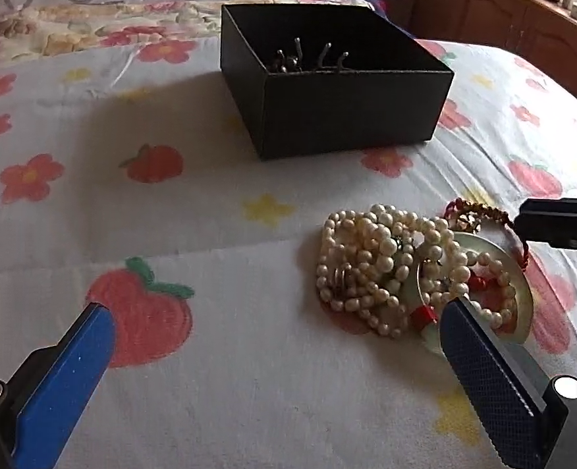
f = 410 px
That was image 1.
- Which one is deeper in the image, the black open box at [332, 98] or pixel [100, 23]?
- Pixel [100, 23] is more distant.
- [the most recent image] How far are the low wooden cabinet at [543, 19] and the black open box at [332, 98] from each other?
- Roughly 144.7 cm.
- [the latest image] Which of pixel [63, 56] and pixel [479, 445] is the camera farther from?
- It's pixel [63, 56].
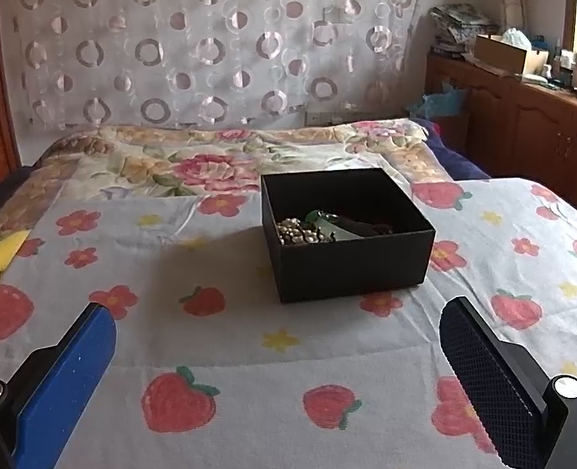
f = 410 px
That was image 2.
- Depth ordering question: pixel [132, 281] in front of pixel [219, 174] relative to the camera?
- Yes.
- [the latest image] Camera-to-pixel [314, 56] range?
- Close to 204.7 cm.
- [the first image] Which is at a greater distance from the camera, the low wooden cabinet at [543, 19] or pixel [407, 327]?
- The low wooden cabinet at [543, 19] is more distant.
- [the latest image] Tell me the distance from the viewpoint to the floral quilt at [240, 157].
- Somewhere near 129.0 cm.
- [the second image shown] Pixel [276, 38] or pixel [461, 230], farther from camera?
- Pixel [276, 38] is the more distant one.
